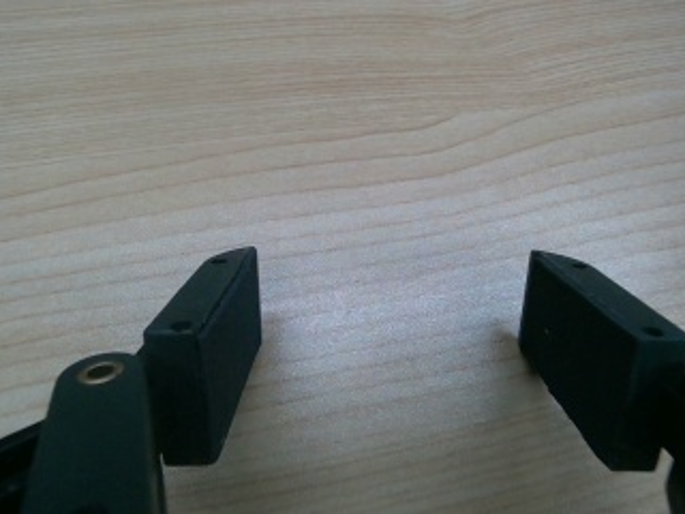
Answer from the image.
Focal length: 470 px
Query: What's the distance to the surface at x=230, y=324 from the camera position (inches)?
Result: 3.0 in.
Query: Which one is farther, camera-wise: the surface at x=585, y=161 or the surface at x=275, y=422?
Result: The surface at x=585, y=161.
Query: Tell me the distance from the viewpoint to the surface at x=459, y=420. Measure in inches.
Result: 4.0 in.
Query: For the log: distance between the surface at x=275, y=422 and the surface at x=617, y=388 (inches)?
Result: 2.7 in.
Query: Would the surface at x=343, y=410 be farther from the viewpoint than the surface at x=416, y=189?
Result: No.
Query: Estimate the distance from the camera to the surface at x=617, y=388. Measure in inches.
Result: 2.6 in.
Query: In the actual world, the surface at x=585, y=161 is how far from the surface at x=343, y=410 (inches)?
Result: 4.0 in.
